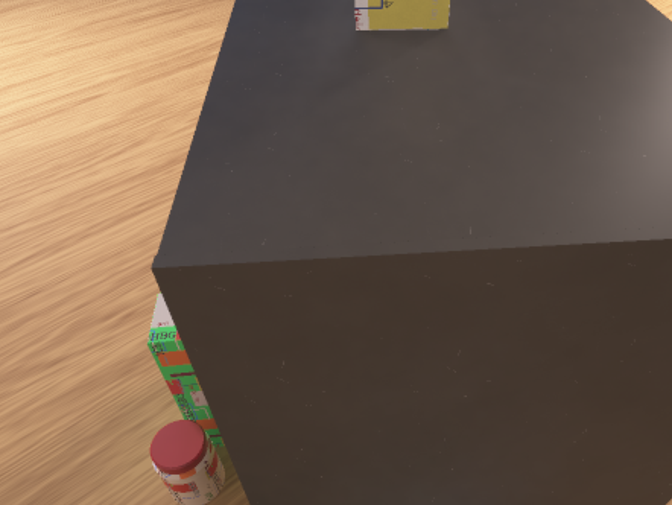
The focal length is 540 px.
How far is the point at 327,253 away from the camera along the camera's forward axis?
0.729 feet

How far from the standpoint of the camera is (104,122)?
131.7cm

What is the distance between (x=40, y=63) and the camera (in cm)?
159.1

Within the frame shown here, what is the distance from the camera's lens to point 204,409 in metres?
0.615

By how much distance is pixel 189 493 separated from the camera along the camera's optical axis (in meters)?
0.588

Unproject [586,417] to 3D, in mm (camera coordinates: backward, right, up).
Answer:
(-311, 149, -99)

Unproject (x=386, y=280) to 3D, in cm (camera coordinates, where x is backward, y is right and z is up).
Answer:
(-22.9, 2.2, -1.2)

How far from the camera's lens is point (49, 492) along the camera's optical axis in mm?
643

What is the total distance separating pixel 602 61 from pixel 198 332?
29.5cm

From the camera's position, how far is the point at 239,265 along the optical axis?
0.727ft

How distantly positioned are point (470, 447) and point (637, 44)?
0.938 feet

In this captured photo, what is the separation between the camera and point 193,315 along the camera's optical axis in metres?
0.241
